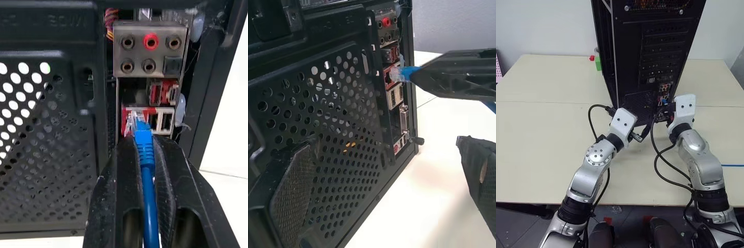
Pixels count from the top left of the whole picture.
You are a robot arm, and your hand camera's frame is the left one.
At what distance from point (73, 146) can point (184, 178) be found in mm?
90

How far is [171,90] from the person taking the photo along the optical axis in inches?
5.17

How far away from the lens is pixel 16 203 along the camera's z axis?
0.17m

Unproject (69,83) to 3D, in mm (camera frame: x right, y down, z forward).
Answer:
(-30, -22, 118)

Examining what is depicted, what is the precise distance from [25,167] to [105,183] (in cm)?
10.3

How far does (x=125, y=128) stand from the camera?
13.8cm

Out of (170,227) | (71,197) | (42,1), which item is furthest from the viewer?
(71,197)

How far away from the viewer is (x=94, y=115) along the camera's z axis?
130 mm

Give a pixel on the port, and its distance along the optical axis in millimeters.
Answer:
(127, 116), 135 millimeters

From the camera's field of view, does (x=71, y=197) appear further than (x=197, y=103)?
Yes

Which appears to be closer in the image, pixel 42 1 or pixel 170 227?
pixel 170 227

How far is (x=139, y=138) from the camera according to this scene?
9.5cm

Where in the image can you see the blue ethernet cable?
[146, 183]

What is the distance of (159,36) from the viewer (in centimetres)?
11.4

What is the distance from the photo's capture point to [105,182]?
6.7 cm

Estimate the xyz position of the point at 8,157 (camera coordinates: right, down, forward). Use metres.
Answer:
(-0.076, 0.022, 0.143)

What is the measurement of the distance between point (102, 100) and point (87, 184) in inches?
2.75

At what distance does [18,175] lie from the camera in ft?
0.50

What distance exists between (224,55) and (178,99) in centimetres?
3.5
